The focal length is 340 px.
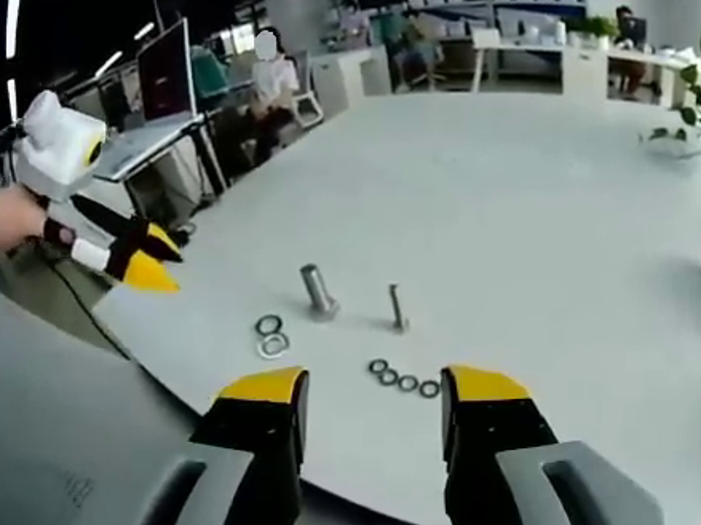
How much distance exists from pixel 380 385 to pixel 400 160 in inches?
19.67

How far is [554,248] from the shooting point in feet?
1.222

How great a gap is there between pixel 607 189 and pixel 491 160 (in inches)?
9.29

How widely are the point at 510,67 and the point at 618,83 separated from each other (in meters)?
1.783

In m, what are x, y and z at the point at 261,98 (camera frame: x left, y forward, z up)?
(0.692, 2.289, 1.228)

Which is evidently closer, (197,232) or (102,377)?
(102,377)

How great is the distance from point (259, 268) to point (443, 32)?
211.33 inches

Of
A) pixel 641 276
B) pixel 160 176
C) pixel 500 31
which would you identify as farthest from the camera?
pixel 500 31

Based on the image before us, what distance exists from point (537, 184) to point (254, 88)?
240.1cm

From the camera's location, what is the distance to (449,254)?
0.414 metres

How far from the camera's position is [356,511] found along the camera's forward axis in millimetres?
214

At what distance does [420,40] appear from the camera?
147.76 inches

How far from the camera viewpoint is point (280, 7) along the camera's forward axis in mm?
4383

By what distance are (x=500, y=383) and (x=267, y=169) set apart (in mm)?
788

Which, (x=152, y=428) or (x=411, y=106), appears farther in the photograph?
(x=411, y=106)

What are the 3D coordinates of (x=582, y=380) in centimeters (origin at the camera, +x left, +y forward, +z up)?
(-20.2, 23.7, -11.3)

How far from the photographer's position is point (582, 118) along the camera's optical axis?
2.239 feet

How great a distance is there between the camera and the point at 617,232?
0.357 meters

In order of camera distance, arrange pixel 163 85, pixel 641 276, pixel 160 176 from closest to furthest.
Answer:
pixel 641 276 → pixel 163 85 → pixel 160 176

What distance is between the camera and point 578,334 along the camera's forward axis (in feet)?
0.898

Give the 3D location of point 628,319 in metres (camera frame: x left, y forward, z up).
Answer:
(-0.284, 0.261, -0.071)

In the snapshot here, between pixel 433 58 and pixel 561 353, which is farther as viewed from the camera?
pixel 433 58

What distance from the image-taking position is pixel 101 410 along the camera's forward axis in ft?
0.897
